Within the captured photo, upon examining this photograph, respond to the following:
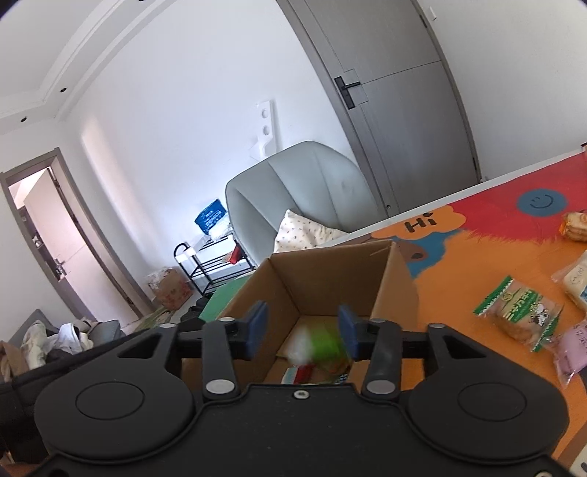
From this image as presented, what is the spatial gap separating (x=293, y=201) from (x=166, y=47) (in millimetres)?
1759

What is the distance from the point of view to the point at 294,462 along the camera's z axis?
0.04m

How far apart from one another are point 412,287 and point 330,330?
11.1 centimetres

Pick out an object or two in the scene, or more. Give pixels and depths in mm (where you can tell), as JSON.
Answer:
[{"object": "green snack packet", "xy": [323, 347]}, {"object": "pink pack", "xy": [571, 349]}, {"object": "green-white pack", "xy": [517, 316], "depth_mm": 181}]

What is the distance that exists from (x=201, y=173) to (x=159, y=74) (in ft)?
2.95

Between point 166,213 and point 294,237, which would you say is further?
point 166,213

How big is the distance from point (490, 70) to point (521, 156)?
0.47 metres

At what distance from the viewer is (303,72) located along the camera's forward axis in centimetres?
155.3

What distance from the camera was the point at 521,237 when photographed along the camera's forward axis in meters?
0.28

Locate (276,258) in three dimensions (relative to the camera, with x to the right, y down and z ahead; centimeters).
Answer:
(-2.8, 1.9, 31.8)

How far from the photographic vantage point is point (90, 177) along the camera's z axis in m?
2.08

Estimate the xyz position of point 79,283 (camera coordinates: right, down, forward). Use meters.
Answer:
(-2.495, 0.468, 2.316)

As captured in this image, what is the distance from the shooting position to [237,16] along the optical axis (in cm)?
137.6

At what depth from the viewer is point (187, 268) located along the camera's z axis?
2318mm

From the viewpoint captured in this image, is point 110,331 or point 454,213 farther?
point 110,331

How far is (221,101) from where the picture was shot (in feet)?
5.57

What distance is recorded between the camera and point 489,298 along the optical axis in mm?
221

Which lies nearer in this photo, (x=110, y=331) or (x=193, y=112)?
(x=110, y=331)
